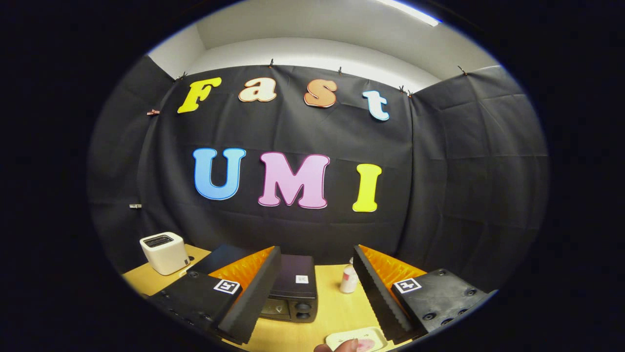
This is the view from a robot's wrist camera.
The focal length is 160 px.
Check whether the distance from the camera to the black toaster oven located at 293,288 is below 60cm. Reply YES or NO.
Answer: YES.
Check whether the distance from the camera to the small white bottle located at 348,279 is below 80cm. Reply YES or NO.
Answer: YES.
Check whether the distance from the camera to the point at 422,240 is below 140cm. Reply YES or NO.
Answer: YES.
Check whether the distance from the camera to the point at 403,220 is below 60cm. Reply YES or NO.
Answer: NO.
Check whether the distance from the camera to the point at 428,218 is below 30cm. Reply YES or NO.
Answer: NO.
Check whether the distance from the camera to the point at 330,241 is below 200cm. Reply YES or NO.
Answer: YES.
